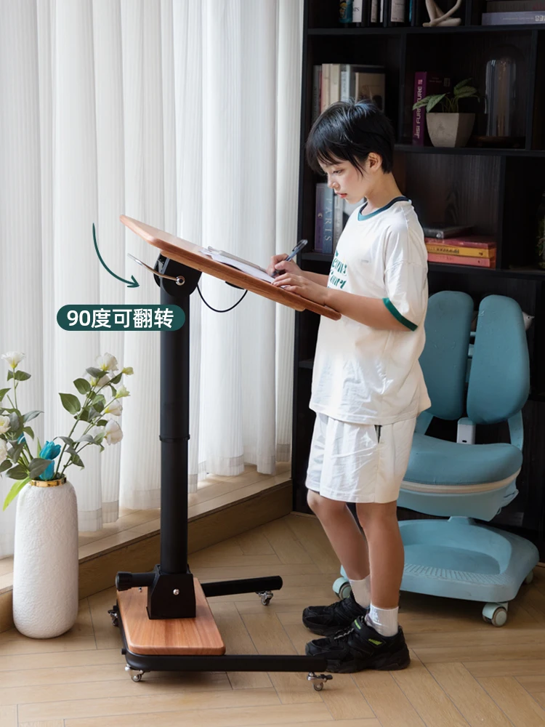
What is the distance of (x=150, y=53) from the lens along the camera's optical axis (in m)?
2.51

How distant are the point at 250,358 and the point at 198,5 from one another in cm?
110

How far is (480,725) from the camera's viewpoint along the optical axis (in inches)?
76.7

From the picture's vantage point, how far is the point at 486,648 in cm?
228

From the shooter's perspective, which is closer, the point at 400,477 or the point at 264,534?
the point at 400,477

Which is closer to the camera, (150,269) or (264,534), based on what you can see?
(150,269)

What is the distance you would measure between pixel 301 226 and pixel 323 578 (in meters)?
1.07

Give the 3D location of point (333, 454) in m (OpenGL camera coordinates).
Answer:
(0.13, -0.20, -2.07)

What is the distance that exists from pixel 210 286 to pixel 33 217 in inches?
31.4

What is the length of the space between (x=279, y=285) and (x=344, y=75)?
3.87 ft

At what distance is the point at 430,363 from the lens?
2.73 meters

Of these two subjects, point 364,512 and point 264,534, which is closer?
point 364,512

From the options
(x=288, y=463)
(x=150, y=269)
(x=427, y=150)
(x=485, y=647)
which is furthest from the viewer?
(x=288, y=463)

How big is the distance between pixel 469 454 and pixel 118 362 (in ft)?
3.18

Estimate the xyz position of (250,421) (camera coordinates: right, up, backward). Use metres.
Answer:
(-0.07, -0.19, -3.17)

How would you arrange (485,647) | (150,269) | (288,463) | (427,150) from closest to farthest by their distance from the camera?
(150,269) → (485,647) → (427,150) → (288,463)

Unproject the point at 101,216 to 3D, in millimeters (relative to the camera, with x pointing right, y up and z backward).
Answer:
(-449, 386, -2486)

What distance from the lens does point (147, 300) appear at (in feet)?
8.62

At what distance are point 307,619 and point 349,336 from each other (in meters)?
0.76

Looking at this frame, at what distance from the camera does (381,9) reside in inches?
108

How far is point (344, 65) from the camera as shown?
283 cm

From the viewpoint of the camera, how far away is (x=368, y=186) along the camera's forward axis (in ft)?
6.61

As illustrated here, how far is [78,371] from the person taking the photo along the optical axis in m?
2.45
